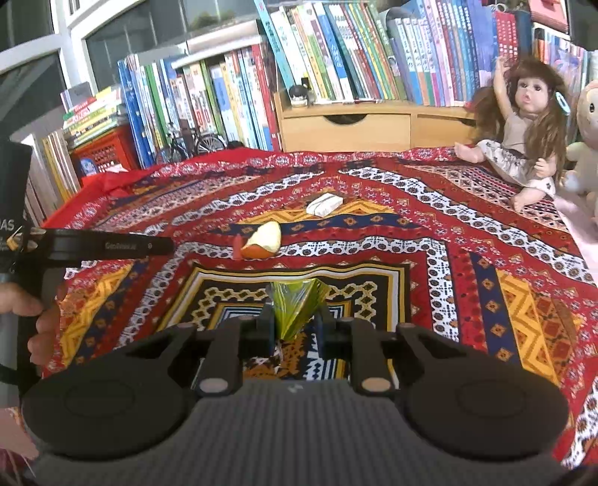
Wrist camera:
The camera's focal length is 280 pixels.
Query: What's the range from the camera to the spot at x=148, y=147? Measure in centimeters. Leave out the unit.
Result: 56.2
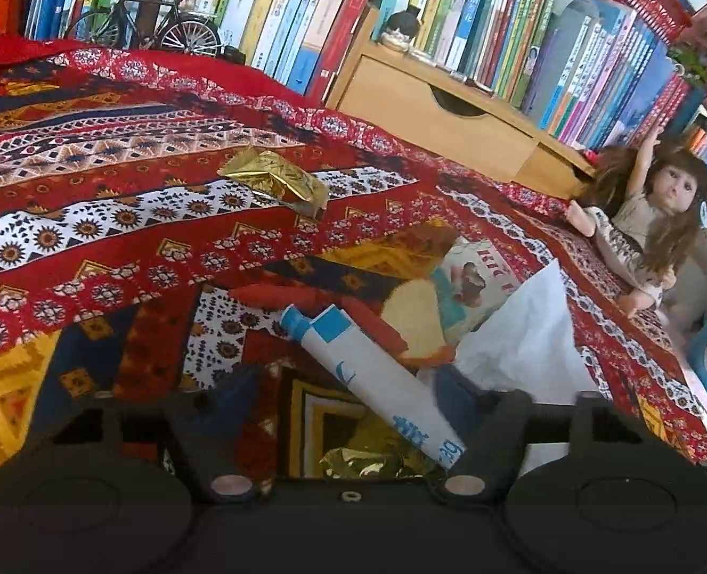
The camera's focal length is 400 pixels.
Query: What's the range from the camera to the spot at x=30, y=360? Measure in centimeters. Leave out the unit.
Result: 12.2
